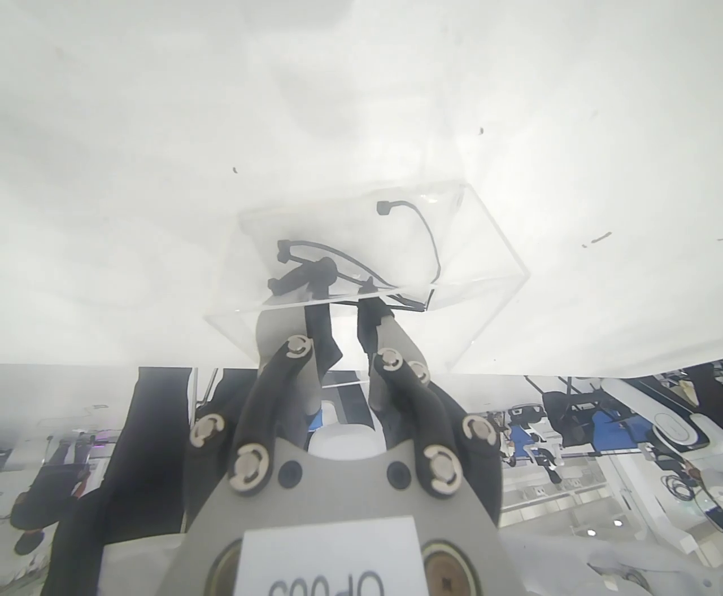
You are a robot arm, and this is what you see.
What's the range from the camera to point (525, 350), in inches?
10.5 in
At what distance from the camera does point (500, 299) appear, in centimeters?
16.9 cm
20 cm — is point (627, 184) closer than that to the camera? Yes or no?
yes
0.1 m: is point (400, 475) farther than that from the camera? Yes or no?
no
